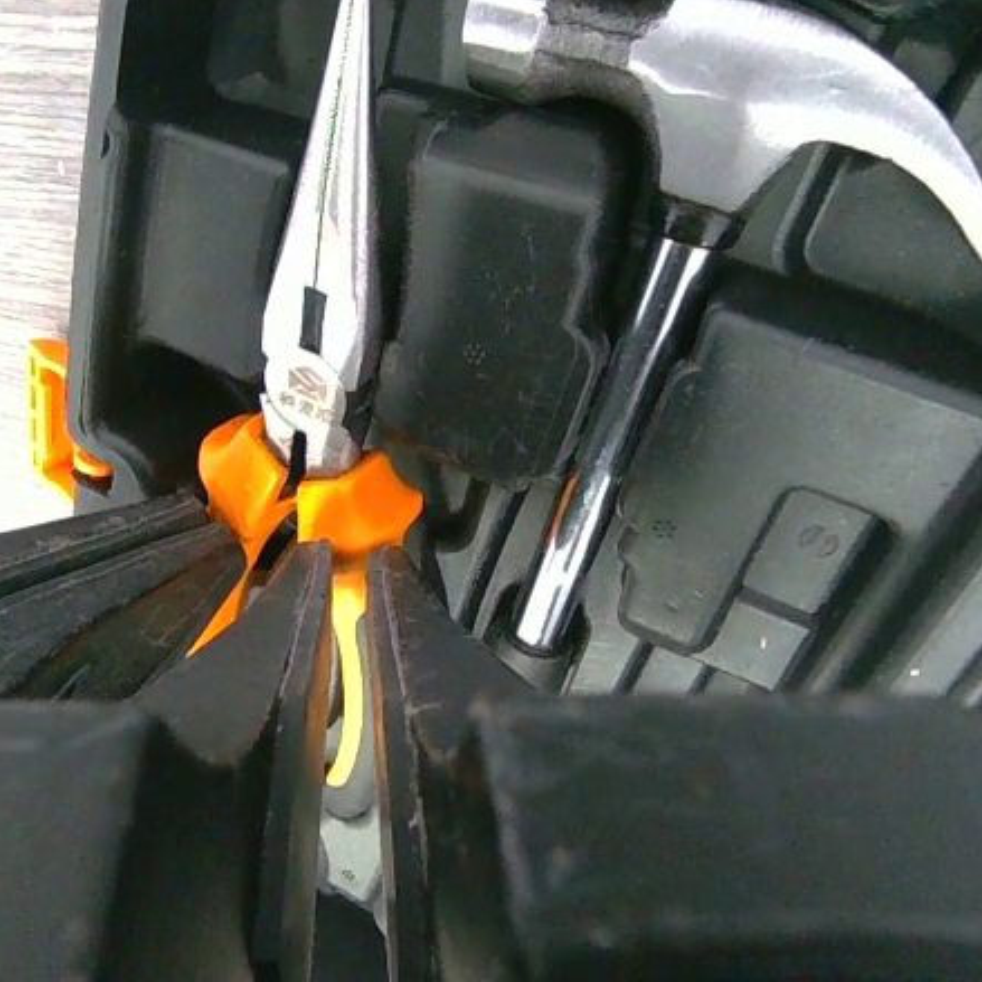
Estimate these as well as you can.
(1) Give the lateral move that would center the gripper on the pliers located at <287, 461>.
Solution: left by 10 millimeters
(2) what sideways move puts the gripper in line with the hammer located at <734, 77>?
(1) left by 47 millimeters
(2) right by 47 millimeters
Solution: 2
(3) Straight-line distance, gripper fingertips to the black tool case located at <853, 511>?
(1) 29 millimeters
(2) 77 millimeters
(3) 18 millimeters
(4) 47 millimeters
Solution: 2
